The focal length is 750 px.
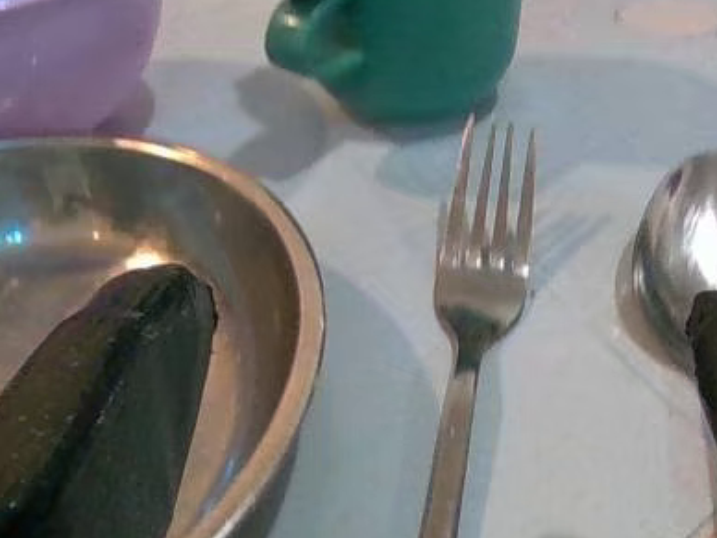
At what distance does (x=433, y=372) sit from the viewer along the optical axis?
176mm

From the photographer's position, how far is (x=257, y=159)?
25.7 centimetres

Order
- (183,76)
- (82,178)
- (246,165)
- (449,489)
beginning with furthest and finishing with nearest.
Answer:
(183,76) → (246,165) → (82,178) → (449,489)

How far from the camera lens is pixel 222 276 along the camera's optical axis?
0.186 meters

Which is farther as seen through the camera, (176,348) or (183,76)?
(183,76)

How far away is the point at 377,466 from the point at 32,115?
0.139 meters

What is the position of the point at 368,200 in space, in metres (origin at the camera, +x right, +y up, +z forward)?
(0.003, 0.021, 0.233)

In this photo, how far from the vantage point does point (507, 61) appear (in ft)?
0.832

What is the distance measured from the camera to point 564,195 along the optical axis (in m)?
0.230

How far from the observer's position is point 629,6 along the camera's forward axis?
34.6 cm

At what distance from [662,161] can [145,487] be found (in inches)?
8.35

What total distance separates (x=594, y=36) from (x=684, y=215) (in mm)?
159

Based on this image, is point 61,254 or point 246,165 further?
point 246,165

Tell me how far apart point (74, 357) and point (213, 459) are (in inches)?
3.42

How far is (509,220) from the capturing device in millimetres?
214

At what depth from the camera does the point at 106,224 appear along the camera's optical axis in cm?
20.6

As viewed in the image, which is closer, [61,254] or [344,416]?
[344,416]

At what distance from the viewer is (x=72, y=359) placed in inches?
2.91

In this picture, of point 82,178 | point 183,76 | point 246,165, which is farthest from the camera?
point 183,76

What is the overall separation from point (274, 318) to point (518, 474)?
0.201 feet

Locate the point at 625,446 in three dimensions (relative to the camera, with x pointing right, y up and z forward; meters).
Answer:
(0.057, -0.038, 0.159)

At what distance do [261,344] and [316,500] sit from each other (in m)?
0.036

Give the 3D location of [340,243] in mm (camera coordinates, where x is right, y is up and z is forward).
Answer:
(-5, 8, 216)
